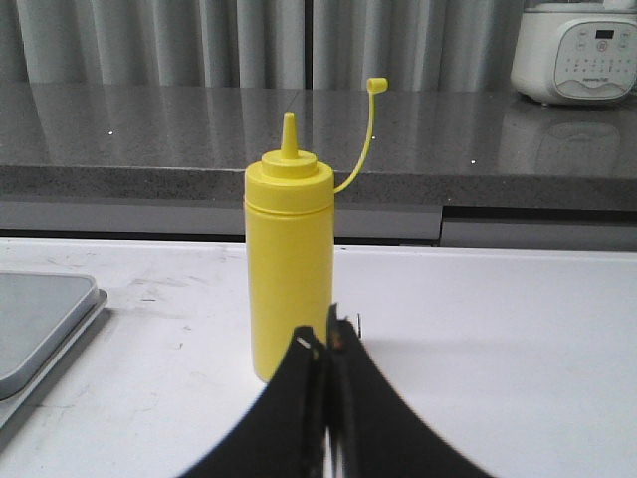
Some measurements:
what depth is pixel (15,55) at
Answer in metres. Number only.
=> 1.188
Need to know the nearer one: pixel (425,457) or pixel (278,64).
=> pixel (425,457)
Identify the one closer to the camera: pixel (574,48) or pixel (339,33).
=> pixel (574,48)
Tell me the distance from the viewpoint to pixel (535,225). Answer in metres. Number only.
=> 0.584
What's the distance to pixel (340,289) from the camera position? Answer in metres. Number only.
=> 0.507
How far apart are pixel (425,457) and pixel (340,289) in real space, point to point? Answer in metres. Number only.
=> 0.445
